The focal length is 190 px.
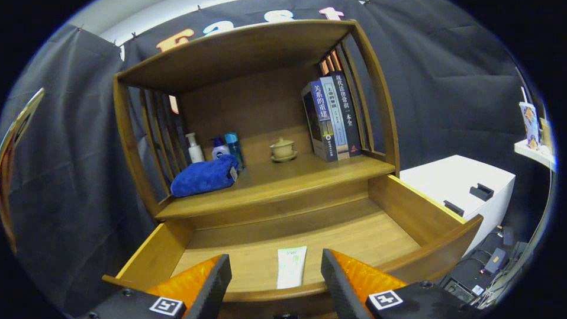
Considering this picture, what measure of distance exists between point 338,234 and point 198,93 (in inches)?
29.91

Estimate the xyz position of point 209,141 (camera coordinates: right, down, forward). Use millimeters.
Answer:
(-297, -88, 746)

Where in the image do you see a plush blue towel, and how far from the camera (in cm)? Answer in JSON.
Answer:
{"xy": [205, 176], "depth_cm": 49.0}

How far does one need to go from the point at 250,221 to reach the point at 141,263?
1.069 ft

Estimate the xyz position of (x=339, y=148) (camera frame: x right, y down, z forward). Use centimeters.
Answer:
(16.1, -3.9, 54.4)

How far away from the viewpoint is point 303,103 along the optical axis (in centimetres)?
68.6

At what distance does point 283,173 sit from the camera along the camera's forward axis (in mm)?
531

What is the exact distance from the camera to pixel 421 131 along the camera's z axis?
1012mm

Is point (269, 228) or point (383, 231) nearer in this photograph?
point (383, 231)

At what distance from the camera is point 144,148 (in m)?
1.06

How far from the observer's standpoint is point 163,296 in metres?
0.06

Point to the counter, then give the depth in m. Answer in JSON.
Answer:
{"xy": [298, 176], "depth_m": 0.475}

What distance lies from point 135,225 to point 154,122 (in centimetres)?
84.6

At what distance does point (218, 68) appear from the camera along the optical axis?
0.55 meters

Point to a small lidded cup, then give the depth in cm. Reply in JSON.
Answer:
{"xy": [283, 149], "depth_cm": 66.5}

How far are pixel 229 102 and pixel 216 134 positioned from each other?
0.16 metres

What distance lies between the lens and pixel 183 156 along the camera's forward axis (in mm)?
638

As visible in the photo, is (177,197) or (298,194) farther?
(177,197)

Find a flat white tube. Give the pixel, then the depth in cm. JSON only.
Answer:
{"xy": [292, 267], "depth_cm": 31.2}

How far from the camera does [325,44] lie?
49.3cm

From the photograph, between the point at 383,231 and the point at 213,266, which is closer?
the point at 213,266
